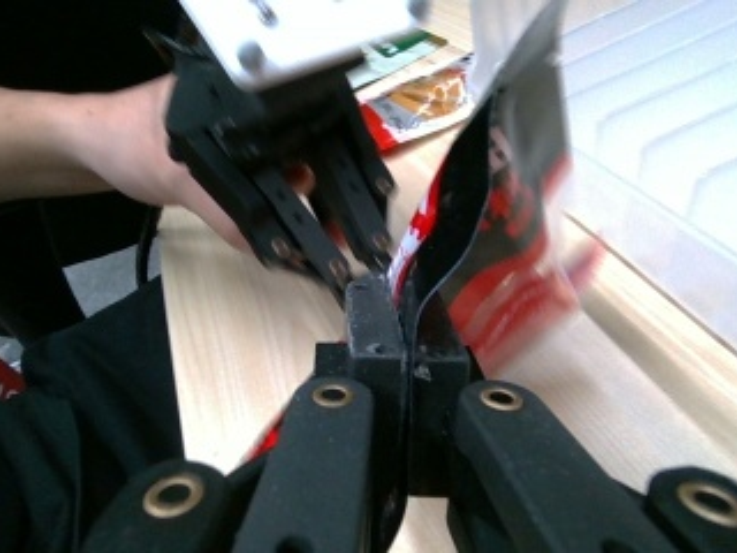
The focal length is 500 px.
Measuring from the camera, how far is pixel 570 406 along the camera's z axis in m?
0.194

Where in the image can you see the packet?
(500, 270)

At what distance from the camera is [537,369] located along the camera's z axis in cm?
20.7

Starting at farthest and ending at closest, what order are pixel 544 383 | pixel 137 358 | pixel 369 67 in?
pixel 369 67, pixel 137 358, pixel 544 383

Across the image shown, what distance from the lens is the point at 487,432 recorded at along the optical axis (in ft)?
0.207

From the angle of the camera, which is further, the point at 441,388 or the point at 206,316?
the point at 206,316

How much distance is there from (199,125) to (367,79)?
0.965 feet

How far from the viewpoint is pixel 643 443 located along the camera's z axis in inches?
7.01

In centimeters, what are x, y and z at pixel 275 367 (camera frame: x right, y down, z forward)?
(-4.6, 4.5, 24.4)

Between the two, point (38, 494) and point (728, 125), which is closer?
point (728, 125)

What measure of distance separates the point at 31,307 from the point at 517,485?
49.9 centimetres

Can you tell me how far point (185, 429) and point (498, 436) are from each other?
20.3cm

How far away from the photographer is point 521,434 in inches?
2.46

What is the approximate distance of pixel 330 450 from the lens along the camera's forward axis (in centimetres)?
5.8

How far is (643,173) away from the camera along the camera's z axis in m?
0.197

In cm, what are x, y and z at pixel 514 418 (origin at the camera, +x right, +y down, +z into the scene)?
(1.9, 1.8, 6.6)

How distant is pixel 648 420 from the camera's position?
0.601 feet

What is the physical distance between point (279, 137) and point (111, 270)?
145.5 centimetres
